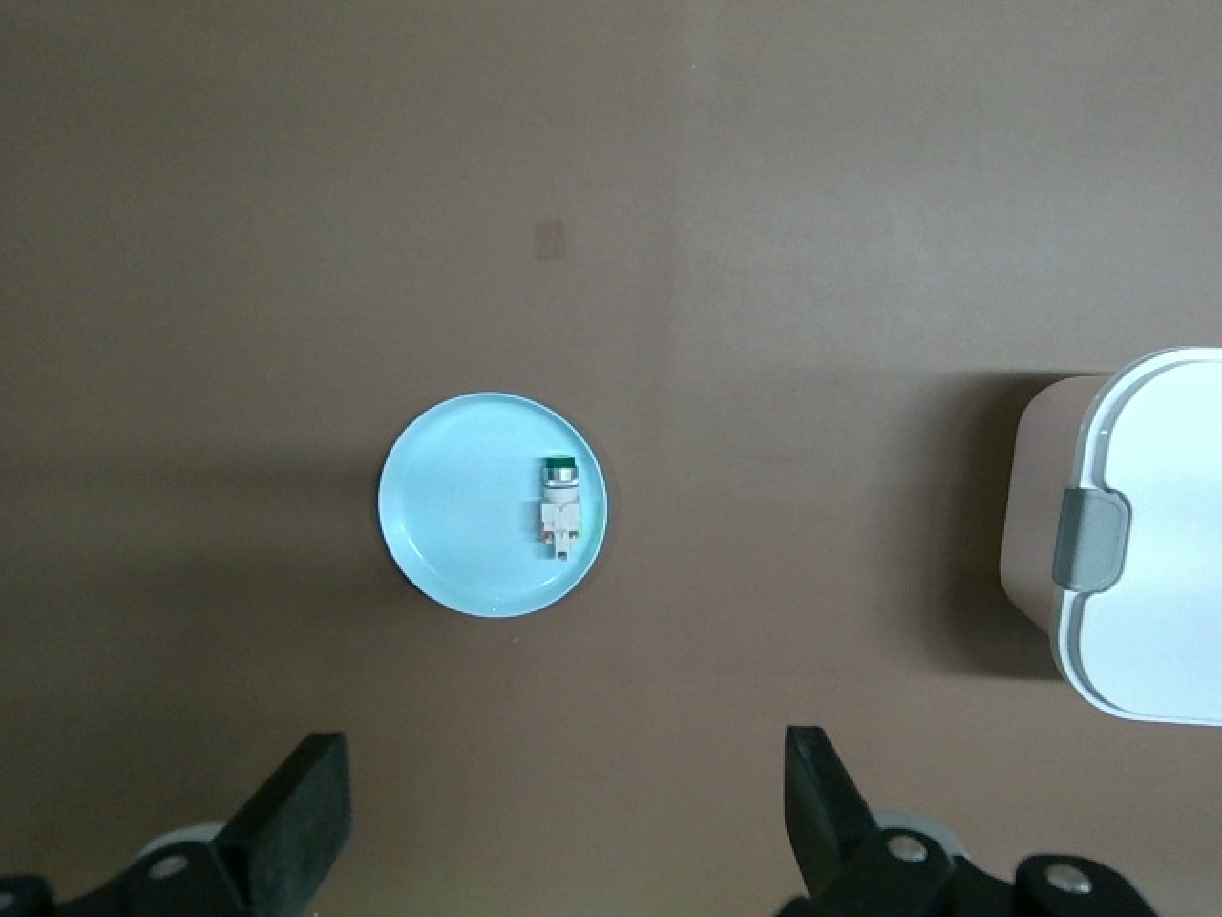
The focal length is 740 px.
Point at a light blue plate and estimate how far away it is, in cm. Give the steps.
Pixel: (451, 518)
Opposite edges: (411, 423), (573, 585)
Apparent size = √((573 − 411)² + (585 − 423)²) = 229 px
True size ≈ 18.6 cm
Depth = focal length × true size / apparent size = 740 × 18.6 / 229 = 60.1 cm
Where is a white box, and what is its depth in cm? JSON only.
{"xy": [1146, 554], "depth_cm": 45.3}
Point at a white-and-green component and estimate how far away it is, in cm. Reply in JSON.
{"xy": [558, 505], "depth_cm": 58.0}
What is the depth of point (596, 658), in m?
0.63
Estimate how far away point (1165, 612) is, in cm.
45.8
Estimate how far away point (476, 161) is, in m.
0.57
